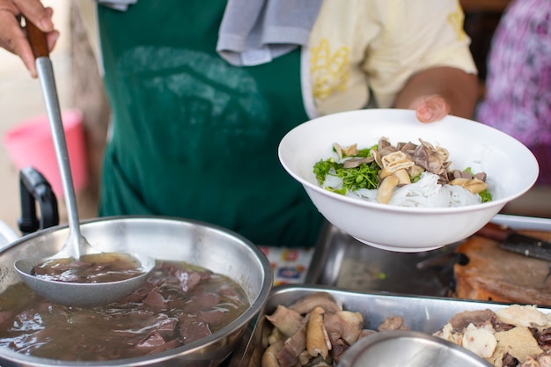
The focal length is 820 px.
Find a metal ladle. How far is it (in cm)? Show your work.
Position in the image: (72, 213)
Opposite edges: (27, 20), (88, 305)
Apparent span = sqrt((88 - 27)^2 + (305 - 20)^2) = 291 px
True span: about 25.8 cm
Distance from the camera = focal length * true span / apparent span = 820 * 25.8 / 291 = 72.7 cm
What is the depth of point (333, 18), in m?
0.950
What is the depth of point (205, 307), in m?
0.699
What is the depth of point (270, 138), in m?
1.038
